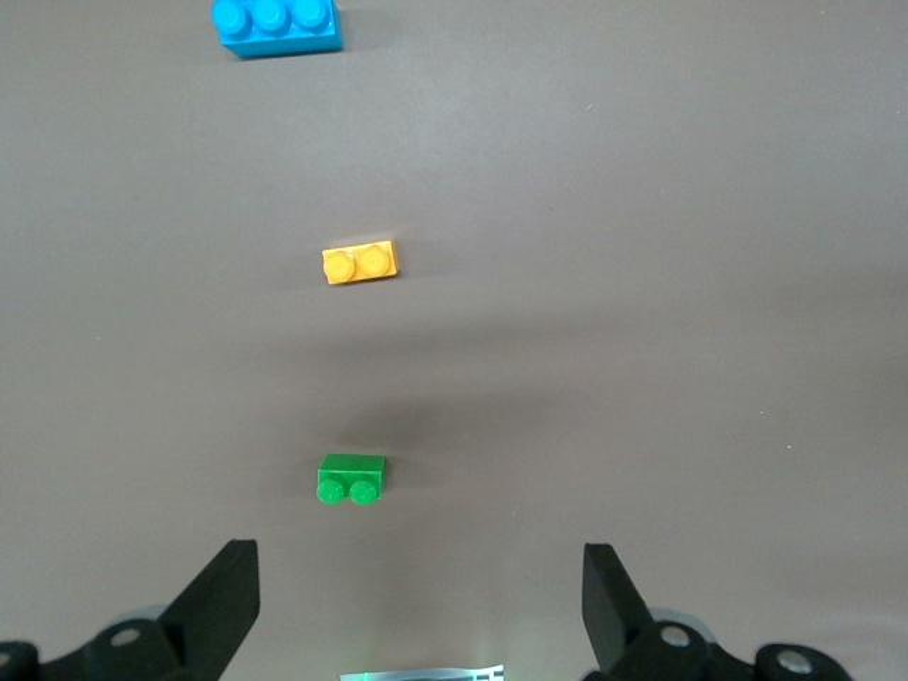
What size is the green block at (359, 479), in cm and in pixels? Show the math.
Actual size ≈ 6.3 cm
Opposite edges: (318, 479), (383, 479)
Size in the image = 383 − 318 = 65 px
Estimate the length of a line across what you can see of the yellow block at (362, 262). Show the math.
Actual size ≈ 6.5 cm
Opposite edges: (323, 268), (396, 257)
Size in the image = √((396 − 323)² + (268 − 257)²) = 74 px
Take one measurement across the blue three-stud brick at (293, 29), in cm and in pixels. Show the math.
Actual size ≈ 9.5 cm
Opposite edges: (217, 29), (339, 29)
Size in the image = 339 − 217 = 122 px
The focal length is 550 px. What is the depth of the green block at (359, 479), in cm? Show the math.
Distance from the camera = focal length × actual size / size in the image = 550 × 6.3 / 65 = 53.3 cm
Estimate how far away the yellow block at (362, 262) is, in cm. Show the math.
Distance from the camera = focal length × actual size / size in the image = 550 × 6.5 / 74 = 48.3 cm
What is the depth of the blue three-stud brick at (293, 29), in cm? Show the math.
Distance from the camera = focal length × actual size / size in the image = 550 × 9.5 / 122 = 42.8 cm
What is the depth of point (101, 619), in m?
0.61
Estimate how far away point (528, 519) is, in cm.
60.0
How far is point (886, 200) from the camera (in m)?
0.53
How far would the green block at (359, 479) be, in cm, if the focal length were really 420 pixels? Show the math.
Distance from the camera = focal length × actual size / size in the image = 420 × 6.3 / 65 = 40.7 cm
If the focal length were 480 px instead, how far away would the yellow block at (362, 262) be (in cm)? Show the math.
Distance from the camera = focal length × actual size / size in the image = 480 × 6.5 / 74 = 42.2 cm
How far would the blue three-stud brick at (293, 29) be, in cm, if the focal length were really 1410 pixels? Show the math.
Distance from the camera = focal length × actual size / size in the image = 1410 × 9.5 / 122 = 109.8 cm
